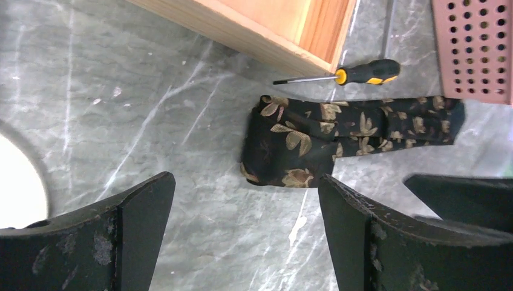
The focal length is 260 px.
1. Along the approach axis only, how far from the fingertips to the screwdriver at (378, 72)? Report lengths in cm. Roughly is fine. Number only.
15
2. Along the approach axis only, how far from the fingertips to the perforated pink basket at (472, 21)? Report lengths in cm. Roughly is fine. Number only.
23
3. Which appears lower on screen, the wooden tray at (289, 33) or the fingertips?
The fingertips
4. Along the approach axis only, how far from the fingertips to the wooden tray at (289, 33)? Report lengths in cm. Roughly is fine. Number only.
14
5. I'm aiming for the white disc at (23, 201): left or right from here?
left
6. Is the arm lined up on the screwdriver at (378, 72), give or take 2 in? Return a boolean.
False
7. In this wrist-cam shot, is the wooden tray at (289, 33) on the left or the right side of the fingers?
right
